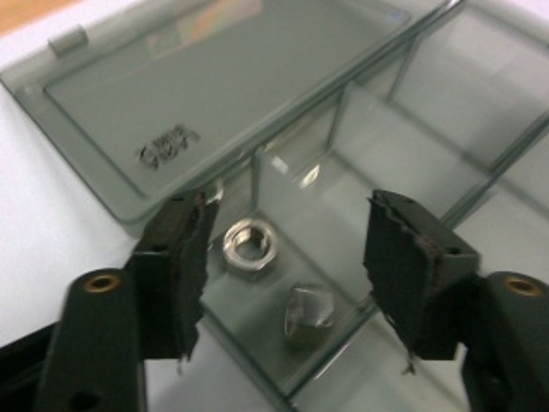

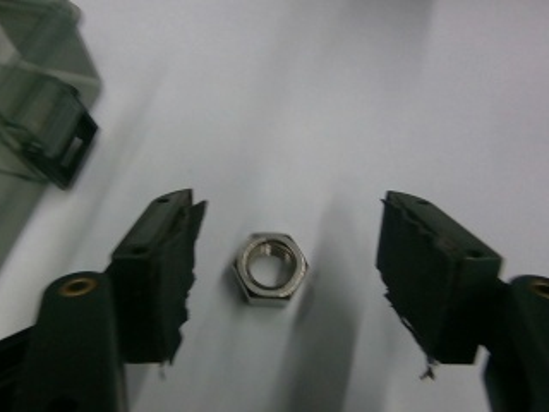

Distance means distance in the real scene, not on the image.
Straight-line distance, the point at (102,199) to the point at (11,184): 28 millimeters.
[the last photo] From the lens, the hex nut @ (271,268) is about 122 millimeters away.
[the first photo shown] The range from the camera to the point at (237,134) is 176 millimeters.
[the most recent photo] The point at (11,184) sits 110 millimeters from the camera.
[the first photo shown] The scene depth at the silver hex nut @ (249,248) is 152 millimeters.
